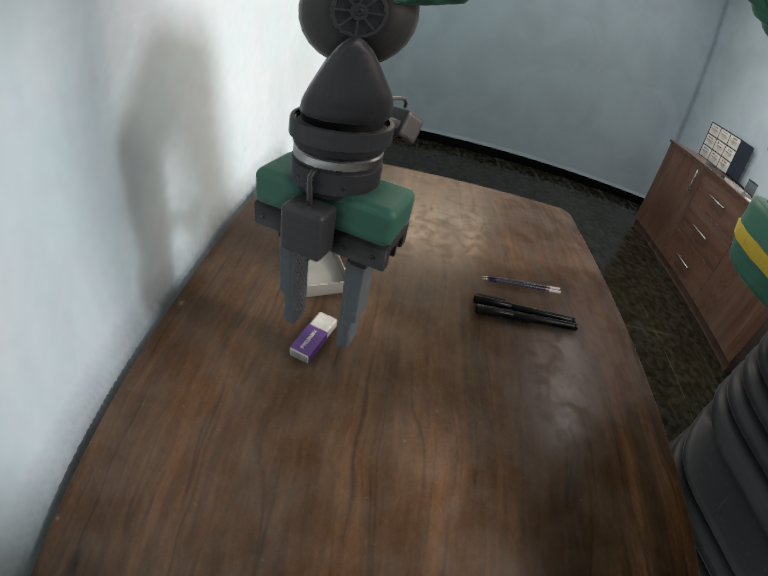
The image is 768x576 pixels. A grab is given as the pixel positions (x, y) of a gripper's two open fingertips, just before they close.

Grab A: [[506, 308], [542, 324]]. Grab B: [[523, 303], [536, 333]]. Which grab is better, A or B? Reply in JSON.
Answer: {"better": "B", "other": "too_narrow"}

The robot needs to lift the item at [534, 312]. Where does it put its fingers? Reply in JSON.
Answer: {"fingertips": [[523, 303], [525, 330]]}

